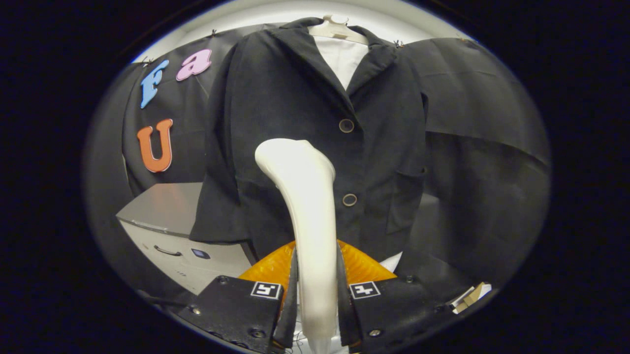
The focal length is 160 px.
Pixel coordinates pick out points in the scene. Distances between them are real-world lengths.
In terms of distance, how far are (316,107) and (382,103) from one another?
0.388ft

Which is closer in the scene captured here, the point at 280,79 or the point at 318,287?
the point at 318,287

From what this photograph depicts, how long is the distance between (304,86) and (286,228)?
0.228 meters

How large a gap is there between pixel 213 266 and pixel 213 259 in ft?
0.141

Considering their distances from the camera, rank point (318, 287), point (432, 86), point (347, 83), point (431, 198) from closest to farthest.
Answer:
point (318, 287)
point (347, 83)
point (432, 86)
point (431, 198)

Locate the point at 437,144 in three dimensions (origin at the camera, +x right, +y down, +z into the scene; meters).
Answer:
(0.619, -0.211, 0.641)

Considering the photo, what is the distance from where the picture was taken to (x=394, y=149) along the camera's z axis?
0.791 ft

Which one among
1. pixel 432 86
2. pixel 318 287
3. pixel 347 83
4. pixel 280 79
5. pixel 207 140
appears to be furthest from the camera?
pixel 432 86

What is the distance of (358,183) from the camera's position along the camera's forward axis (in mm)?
228

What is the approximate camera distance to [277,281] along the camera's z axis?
7.3cm

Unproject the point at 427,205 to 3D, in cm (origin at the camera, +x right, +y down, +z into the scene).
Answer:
(61.4, 17.2, 73.2)

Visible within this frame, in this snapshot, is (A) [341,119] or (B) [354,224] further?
(B) [354,224]

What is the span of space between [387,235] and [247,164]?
0.283m

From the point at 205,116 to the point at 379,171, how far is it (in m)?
0.321

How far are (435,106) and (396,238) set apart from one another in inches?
27.68

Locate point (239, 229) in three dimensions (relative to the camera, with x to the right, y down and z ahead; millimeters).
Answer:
(-133, 98, 230)

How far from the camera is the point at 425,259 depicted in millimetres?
688

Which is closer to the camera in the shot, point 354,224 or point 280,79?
point 280,79

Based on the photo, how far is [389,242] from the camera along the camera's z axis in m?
0.279

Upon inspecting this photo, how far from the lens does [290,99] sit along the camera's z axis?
0.583ft

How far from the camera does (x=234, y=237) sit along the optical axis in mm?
218

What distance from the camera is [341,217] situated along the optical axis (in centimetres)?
23.5

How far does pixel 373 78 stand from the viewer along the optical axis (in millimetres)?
197
